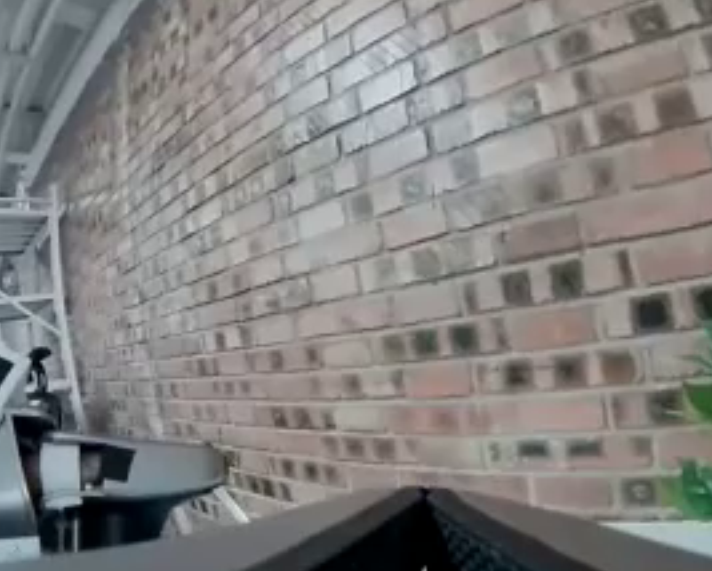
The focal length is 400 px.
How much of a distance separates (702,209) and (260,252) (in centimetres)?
77.2

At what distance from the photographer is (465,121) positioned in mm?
545

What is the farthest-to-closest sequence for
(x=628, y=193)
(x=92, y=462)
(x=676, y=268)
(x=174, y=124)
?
(x=174, y=124) > (x=628, y=193) > (x=676, y=268) > (x=92, y=462)

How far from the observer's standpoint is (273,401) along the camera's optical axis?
857mm

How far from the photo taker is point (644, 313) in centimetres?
40.9

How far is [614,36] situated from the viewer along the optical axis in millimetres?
403

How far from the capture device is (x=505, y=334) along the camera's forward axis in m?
0.527

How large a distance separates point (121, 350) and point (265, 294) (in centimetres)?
91.1

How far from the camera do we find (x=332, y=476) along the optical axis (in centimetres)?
76.5

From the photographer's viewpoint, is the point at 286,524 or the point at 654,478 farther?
the point at 654,478

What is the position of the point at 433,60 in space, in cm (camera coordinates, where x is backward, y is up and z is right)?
(-57.2, 35.0, 11.0)

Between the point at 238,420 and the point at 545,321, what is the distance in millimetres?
758

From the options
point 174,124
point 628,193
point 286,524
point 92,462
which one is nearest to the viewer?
point 286,524

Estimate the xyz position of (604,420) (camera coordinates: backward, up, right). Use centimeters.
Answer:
(-44.3, -17.6, 31.6)

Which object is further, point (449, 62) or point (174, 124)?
point (174, 124)

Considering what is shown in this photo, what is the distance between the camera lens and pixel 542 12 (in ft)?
1.510

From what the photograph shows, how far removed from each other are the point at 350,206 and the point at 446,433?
1.331 ft

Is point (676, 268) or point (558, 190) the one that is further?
point (558, 190)

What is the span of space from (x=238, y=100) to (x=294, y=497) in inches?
35.38

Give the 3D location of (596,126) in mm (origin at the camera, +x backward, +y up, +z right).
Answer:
(-431, 204, 294)

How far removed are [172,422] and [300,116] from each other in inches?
38.52

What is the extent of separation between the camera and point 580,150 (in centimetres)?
44.8

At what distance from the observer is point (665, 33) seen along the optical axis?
363mm
